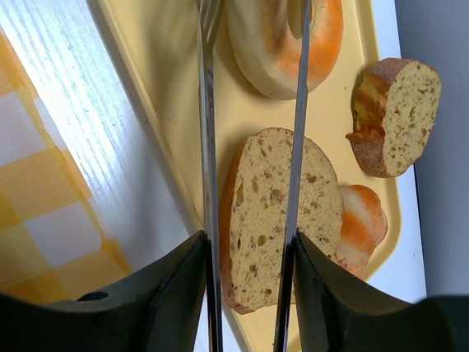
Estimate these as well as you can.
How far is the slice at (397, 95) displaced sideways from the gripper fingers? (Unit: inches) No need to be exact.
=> That's 5 inches to the right.
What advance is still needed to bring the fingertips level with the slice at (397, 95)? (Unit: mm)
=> 167 millimeters from the fingertips.
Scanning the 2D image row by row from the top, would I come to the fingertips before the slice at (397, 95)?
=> No.
